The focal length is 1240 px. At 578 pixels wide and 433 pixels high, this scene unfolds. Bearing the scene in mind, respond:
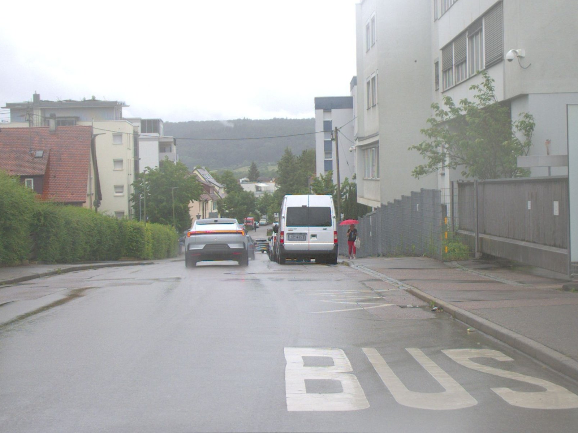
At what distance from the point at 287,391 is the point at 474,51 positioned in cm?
4196

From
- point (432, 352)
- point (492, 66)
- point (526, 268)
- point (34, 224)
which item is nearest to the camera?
point (432, 352)

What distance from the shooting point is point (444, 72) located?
61.7 m

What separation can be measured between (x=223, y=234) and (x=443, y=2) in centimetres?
2798

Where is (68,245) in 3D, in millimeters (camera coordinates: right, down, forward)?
(-8245, 1073, 46092)

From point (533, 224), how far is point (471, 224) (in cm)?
885

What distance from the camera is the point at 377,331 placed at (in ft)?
50.3

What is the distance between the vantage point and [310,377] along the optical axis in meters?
11.0

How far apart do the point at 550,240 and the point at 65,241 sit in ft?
74.1

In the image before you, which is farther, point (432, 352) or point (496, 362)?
point (432, 352)

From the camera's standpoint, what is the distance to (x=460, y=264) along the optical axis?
34.8m

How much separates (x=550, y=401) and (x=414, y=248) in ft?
112

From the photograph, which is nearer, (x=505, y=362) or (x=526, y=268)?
(x=505, y=362)

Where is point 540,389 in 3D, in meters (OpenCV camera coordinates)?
(2.06, 1.41, 10.20)

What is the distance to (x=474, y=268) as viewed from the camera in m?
33.3

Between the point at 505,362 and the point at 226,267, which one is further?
the point at 226,267

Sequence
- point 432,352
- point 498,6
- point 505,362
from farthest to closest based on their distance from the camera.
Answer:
point 498,6 → point 432,352 → point 505,362

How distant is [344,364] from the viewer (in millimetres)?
11952

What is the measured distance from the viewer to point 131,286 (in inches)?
1010

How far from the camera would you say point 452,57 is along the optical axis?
5853 centimetres

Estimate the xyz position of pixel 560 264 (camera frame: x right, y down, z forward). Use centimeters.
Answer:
(591, 104, 2703)

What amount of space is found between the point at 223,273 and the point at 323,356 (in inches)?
990

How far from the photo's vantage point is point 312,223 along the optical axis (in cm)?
4068
